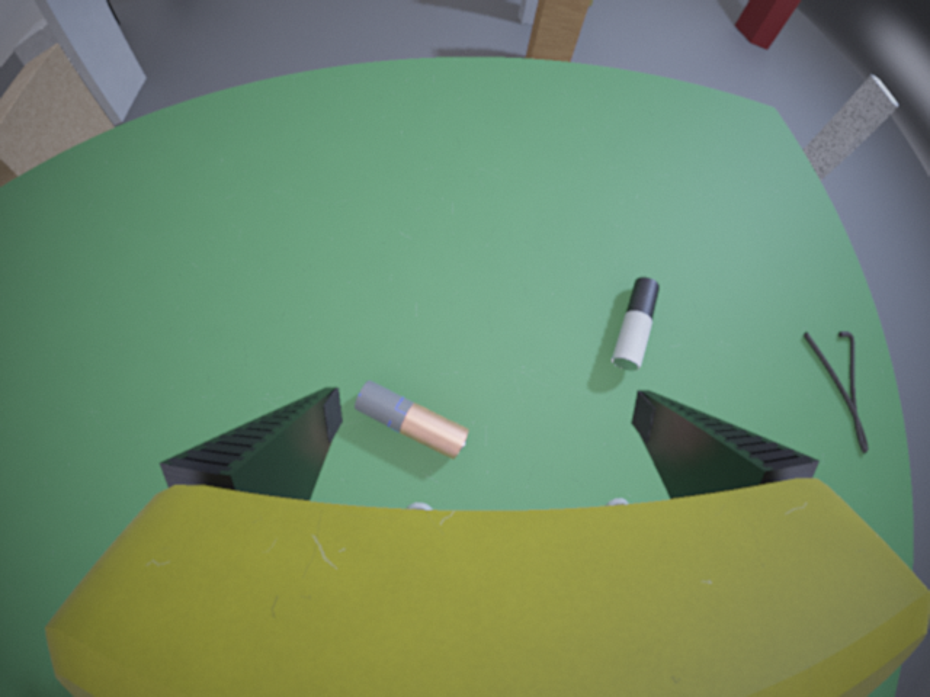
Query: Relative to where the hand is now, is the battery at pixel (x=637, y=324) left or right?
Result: right
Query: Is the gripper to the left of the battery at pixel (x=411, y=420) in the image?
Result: no
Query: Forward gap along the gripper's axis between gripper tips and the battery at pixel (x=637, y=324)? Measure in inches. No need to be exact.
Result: 5 in
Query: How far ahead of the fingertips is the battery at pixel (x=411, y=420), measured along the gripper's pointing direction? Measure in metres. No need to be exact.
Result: 0.08 m
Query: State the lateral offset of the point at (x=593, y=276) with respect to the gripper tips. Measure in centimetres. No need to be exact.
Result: 9 cm right
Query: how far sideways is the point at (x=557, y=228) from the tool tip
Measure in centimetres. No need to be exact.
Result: 6 cm right
